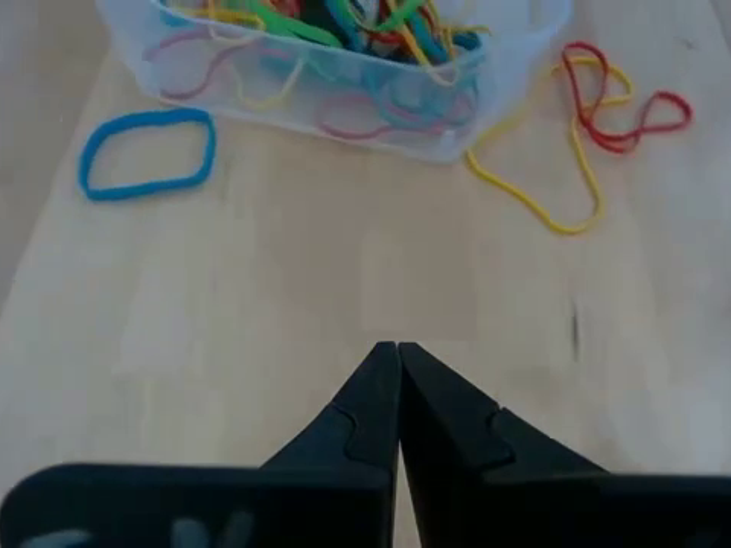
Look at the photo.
The camera is separated from the spot at column 116, row 258 by 19.9 cm.
In the comparison between the spot at column 262, row 422 and the spot at column 544, row 291, the closer to the camera is the spot at column 262, row 422.
Of the two, the spot at column 507, row 156 and the spot at column 681, row 433, the farther is the spot at column 507, row 156.
In this image, the depth of the spot at column 457, row 361 is roughly 20.6 cm.
The estimated depth of the spot at column 673, row 78 from the camera is 31.3 cm.
Going straight from the spot at column 507, row 156 to the spot at column 544, row 291 covers 7.7 cm.
